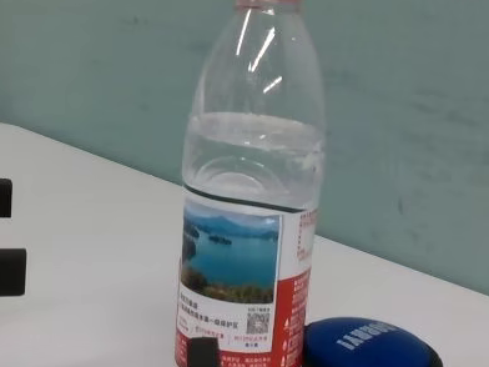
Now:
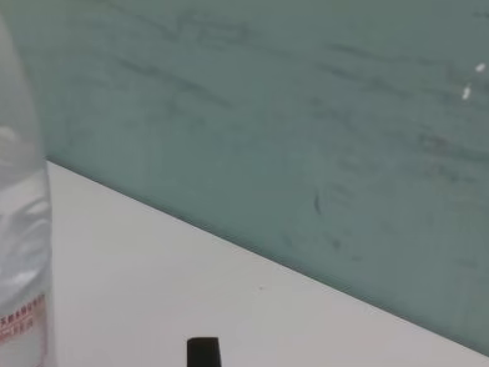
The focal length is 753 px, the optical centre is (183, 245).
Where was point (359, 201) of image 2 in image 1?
[435, 202]
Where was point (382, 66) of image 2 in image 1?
[457, 104]
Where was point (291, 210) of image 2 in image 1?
[377, 211]
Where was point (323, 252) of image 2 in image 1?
[403, 242]
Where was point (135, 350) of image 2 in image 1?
hidden
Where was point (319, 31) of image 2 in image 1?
[409, 78]
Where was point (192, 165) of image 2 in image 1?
hidden
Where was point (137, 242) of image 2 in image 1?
hidden
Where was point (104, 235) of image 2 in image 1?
hidden
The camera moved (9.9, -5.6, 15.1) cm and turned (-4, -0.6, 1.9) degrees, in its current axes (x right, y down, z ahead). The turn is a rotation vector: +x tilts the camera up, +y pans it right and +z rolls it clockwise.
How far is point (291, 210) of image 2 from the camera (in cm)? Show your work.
Match in image 1: (377, 211)
Lens distortion: small
Without the rotation = (377, 211) rotated by (4, 0.6, -1.9) degrees = (384, 151)
Disparity in x = 384 - 291 = 93 px
Pixels from centre = 384 - 183 = 201 px
Depth = (focal length × move right - pixels from centre × move ahead) / disparity = (753 × 9.9 - 201 × 15.1) / 93 = (7454.7 - 3035.1) / 93 = 4419.6 / 93 = 47.5 cm
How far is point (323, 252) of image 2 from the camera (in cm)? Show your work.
Match in image 1: (403, 242)
Lens distortion: small
Without the rotation = (403, 242) rotated by (4, 0.6, -1.9) degrees = (411, 182)
Disparity in x = 411 - 323 = 88 px
Pixels from centre = 411 - 183 = 228 px
Depth = (focal length × move right - pixels from centre × move ahead) / disparity = (753 × 9.9 - 228 × 15.1) / 88 = (7454.7 - 3442.8) / 88 = 4011.9 / 88 = 45.6 cm
